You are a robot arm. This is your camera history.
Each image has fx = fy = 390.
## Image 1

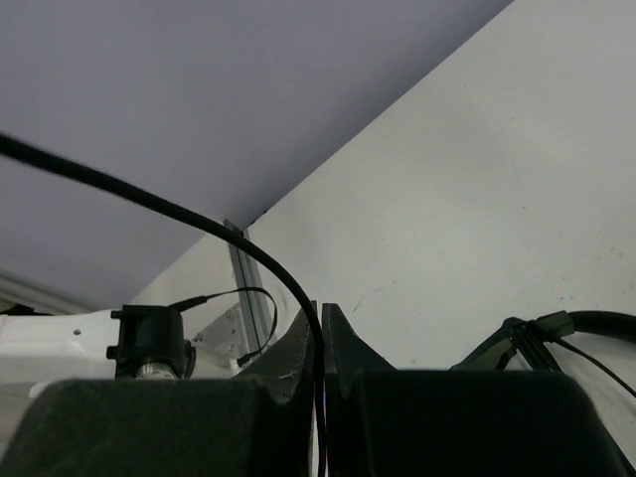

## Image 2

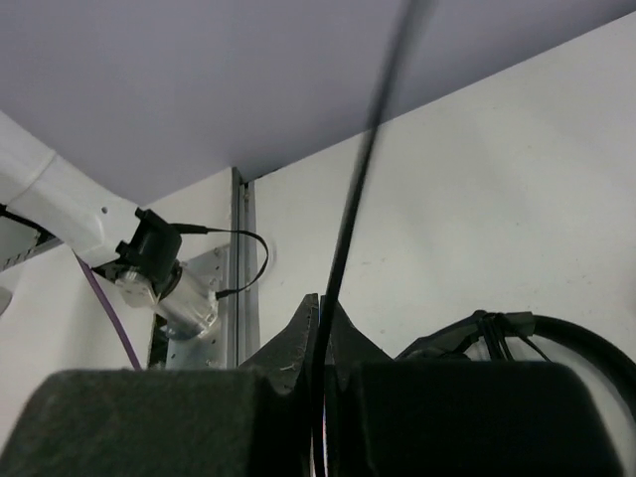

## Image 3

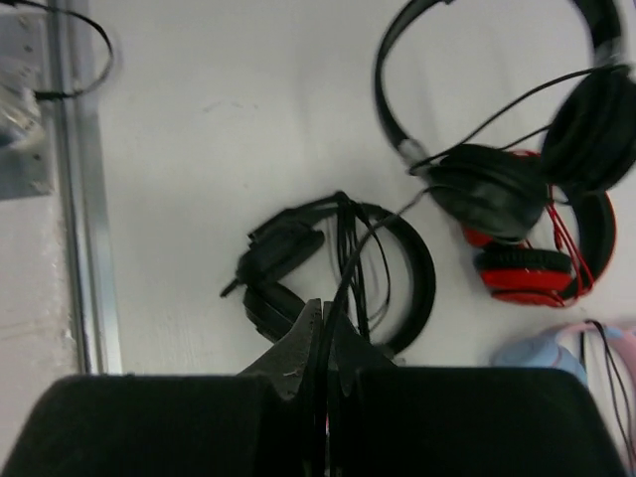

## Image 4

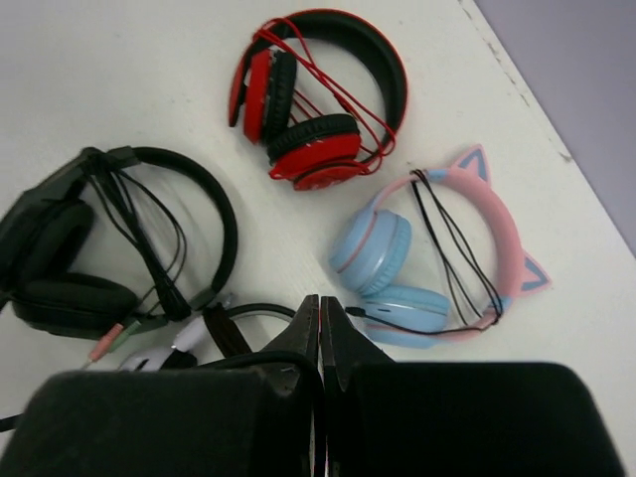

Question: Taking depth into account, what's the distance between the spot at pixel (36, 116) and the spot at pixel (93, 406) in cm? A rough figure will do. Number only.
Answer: 45

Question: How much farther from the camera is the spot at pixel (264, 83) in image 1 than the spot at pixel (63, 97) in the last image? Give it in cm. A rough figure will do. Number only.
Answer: 19

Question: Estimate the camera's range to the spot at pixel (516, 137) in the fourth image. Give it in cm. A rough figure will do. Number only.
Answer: 46

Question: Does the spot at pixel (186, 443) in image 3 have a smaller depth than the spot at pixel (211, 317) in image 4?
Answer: Yes

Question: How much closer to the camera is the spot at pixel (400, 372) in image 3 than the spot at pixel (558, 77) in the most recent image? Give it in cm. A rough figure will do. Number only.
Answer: 39

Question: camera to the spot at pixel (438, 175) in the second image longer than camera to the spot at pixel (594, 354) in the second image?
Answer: Yes

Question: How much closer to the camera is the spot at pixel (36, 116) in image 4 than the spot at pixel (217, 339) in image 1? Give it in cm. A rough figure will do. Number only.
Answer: 18

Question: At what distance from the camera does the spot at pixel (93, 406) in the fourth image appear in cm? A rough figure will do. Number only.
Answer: 3

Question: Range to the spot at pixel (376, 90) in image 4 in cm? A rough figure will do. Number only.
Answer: 43

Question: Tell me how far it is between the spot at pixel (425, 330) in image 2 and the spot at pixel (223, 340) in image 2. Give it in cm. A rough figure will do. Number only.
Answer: 24

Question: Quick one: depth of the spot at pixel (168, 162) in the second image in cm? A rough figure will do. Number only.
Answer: 69

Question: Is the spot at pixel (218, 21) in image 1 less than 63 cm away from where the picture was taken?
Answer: Yes

